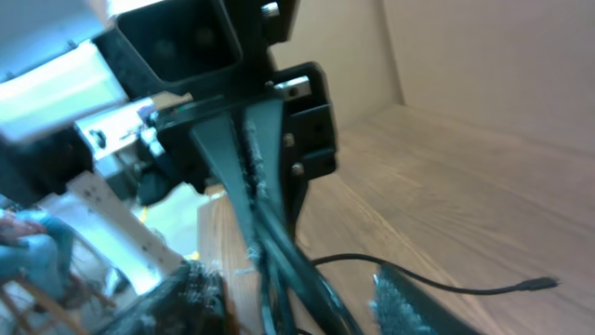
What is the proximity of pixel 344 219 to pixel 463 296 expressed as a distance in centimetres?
28.5

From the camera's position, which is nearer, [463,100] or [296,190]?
[296,190]

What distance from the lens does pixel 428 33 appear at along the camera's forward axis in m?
0.812

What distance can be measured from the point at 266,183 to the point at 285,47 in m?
0.900

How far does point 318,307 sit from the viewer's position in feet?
0.294

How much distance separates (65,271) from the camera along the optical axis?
167.7cm

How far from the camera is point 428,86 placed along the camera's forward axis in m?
0.912

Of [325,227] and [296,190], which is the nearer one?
[296,190]

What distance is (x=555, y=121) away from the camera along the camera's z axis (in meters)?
0.593

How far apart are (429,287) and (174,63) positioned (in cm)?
47.9

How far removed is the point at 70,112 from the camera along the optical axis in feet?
0.954

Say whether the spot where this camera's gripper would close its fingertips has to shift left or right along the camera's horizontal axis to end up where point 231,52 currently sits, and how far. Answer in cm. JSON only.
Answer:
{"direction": "left", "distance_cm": 2.9}

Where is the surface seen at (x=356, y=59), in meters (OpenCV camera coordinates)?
(0.209, -0.361, 1.023)

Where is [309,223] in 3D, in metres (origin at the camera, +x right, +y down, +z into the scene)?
(0.033, 0.136, 0.708)

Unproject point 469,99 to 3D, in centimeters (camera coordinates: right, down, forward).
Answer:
(45.0, -17.2, 77.7)

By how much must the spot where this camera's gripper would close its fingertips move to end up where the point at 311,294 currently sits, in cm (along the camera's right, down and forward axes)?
(0.5, 0.4, -0.4)

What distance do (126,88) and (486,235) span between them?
554 mm

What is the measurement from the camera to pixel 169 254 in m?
0.459

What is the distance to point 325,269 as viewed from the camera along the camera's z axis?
0.573 metres

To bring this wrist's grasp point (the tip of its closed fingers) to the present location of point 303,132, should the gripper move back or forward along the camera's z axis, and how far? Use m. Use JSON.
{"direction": "forward", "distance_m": 0.083}

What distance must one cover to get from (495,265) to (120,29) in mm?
538

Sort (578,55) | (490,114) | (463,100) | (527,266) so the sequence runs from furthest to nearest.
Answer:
1. (463,100)
2. (490,114)
3. (578,55)
4. (527,266)

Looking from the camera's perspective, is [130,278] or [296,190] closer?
[296,190]

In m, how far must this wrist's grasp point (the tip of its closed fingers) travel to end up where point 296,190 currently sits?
0.076

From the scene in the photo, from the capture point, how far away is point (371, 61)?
3.408ft

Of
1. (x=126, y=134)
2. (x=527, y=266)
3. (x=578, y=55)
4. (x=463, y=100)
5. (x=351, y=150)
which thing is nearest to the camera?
(x=527, y=266)

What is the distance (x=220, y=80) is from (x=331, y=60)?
2.976 feet
